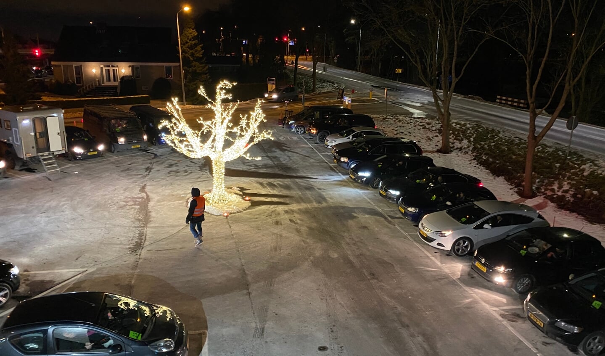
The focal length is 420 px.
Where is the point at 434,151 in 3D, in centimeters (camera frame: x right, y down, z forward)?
(774, -158, 2478)

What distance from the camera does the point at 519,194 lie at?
17938mm

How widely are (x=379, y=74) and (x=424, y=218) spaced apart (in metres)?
69.3

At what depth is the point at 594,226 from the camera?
14516mm

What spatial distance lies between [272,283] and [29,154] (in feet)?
48.9

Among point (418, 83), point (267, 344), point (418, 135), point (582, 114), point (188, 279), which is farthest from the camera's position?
point (418, 83)

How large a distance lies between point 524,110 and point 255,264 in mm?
31044

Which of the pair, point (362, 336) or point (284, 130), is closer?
point (362, 336)

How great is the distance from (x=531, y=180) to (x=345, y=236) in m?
9.48

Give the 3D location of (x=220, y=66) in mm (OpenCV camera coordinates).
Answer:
(-12486, -16968, 64188)

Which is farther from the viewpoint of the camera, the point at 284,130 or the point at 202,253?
the point at 284,130

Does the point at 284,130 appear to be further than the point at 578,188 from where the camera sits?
Yes

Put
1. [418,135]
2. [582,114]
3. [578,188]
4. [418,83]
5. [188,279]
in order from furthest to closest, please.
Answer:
[418,83] → [582,114] → [418,135] → [578,188] → [188,279]

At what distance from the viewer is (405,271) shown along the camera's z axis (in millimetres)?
10953

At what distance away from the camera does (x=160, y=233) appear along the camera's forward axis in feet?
43.1

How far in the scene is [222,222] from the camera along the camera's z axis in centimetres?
1409

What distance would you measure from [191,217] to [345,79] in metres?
54.1

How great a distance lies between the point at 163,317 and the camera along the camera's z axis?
7266 millimetres

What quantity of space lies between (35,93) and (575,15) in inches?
1720

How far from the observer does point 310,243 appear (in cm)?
1242

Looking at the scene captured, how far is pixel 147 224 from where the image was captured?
543 inches

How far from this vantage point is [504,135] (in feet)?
79.9

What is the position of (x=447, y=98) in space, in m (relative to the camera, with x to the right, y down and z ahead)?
(7.90, -4.29, 22.88)
